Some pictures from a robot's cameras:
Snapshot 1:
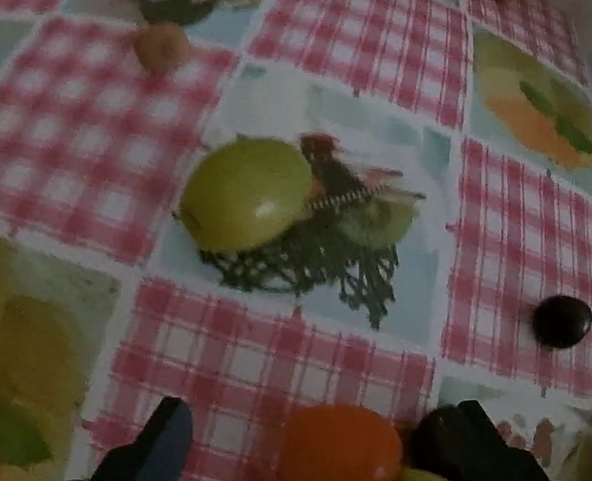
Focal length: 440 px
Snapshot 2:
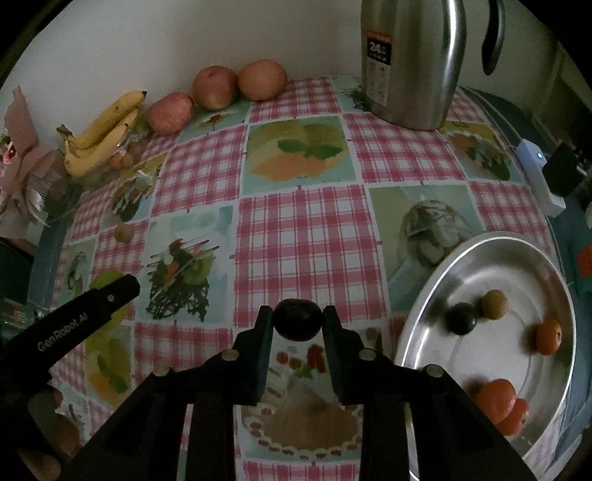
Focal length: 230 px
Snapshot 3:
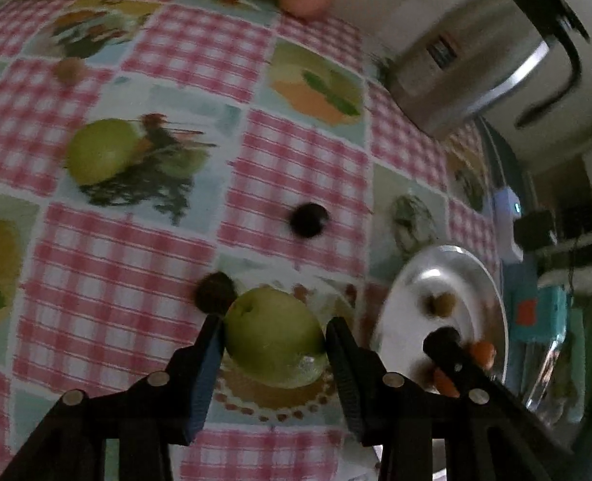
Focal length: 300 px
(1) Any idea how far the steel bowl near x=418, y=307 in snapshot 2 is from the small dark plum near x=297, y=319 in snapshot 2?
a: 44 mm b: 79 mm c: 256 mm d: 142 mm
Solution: b
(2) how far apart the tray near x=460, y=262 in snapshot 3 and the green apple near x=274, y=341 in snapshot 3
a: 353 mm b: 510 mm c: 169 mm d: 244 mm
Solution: d
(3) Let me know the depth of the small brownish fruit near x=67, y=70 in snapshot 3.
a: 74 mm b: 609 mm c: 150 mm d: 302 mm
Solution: c
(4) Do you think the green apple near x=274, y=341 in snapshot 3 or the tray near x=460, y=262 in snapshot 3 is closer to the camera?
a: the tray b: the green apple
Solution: b
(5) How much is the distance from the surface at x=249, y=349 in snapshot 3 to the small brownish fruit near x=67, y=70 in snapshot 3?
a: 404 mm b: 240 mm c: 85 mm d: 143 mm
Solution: b
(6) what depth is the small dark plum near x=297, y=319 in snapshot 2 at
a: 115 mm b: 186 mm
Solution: a
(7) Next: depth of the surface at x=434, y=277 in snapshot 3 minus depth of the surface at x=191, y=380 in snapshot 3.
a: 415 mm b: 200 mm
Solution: b
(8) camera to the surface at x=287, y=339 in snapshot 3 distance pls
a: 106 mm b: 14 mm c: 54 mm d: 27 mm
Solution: a
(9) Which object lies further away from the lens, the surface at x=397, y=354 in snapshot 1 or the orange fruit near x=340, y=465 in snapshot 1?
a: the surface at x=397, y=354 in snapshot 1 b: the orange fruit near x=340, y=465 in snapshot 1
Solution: a
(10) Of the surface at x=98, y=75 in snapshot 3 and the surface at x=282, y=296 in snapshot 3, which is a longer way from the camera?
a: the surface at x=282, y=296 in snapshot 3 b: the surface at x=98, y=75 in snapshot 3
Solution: b
